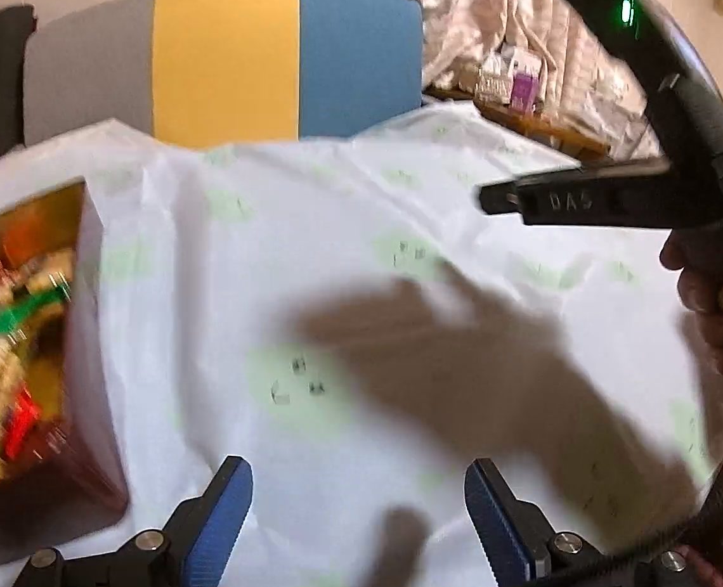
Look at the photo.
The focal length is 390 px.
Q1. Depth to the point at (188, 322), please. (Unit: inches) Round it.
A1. Roughly 8 inches.

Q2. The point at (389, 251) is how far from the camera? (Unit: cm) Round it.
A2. Roughly 29 centimetres.

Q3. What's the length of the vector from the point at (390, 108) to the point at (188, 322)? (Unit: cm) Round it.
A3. Roughly 103 centimetres.

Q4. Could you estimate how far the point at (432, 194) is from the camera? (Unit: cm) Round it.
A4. Roughly 41 centimetres.

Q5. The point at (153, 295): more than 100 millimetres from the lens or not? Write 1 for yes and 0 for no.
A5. 1

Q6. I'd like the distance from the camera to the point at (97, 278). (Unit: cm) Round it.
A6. Roughly 22 centimetres.

